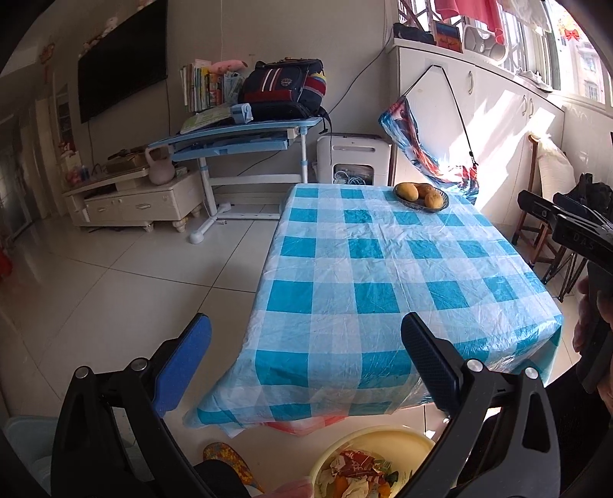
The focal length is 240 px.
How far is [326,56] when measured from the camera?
0.95m

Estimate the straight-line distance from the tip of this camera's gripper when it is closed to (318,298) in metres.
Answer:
0.17

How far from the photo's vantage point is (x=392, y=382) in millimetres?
218

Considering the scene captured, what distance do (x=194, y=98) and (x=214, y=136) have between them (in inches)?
14.21

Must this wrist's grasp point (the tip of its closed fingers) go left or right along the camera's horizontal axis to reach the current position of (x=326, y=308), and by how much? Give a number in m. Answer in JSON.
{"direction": "right", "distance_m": 0.027}

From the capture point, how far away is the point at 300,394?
9.65 inches

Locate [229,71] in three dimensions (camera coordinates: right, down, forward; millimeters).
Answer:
(-416, -969, 976)

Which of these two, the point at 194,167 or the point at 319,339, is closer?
the point at 319,339

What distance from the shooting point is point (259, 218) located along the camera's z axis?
4.489 feet

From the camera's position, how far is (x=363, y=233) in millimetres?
423

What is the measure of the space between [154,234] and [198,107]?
2.711ft

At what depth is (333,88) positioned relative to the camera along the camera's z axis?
105.4 centimetres

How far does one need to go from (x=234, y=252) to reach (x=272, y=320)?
911 mm

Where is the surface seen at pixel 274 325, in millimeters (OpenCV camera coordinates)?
(-36, 88, 260)

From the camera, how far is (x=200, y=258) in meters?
1.09

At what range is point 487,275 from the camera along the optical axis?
0.30 meters

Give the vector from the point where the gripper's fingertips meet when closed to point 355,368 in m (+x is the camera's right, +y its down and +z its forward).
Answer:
(0.051, 0.086, 0.084)

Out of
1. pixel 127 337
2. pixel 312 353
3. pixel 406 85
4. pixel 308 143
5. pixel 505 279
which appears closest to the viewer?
pixel 312 353

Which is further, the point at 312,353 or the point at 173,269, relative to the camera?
the point at 173,269

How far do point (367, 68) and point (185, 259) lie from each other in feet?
4.53

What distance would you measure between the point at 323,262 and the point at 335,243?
2.20 inches

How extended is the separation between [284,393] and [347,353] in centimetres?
9.8

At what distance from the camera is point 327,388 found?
8.99 inches

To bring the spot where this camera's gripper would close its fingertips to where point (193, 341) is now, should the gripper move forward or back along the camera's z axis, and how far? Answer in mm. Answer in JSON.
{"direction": "back", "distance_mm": 39}

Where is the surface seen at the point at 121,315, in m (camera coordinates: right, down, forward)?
(-0.804, 0.289, 0.771)

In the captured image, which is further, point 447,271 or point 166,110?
point 166,110

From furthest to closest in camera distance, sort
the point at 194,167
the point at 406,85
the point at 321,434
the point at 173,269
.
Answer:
1. the point at 194,167
2. the point at 173,269
3. the point at 406,85
4. the point at 321,434
